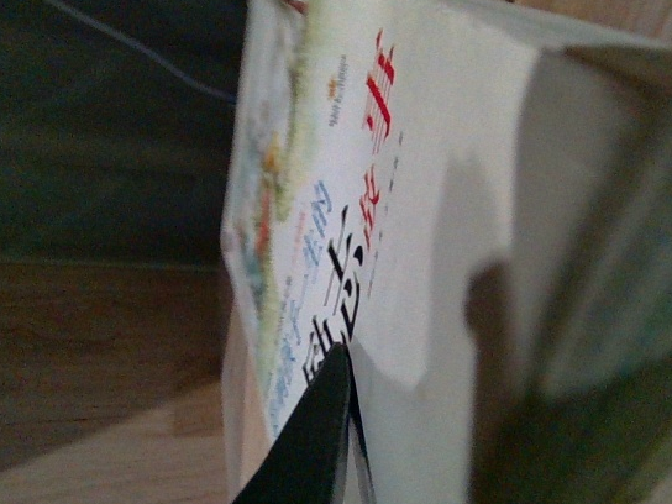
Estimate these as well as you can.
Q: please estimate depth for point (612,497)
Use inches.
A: 2.5 inches.
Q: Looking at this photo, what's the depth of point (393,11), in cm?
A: 8.8 centimetres.
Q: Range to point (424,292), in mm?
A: 73 millimetres.
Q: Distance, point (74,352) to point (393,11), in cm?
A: 38.2 centimetres.
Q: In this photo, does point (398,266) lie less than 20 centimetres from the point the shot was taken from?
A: Yes.
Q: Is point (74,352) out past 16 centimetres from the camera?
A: Yes.
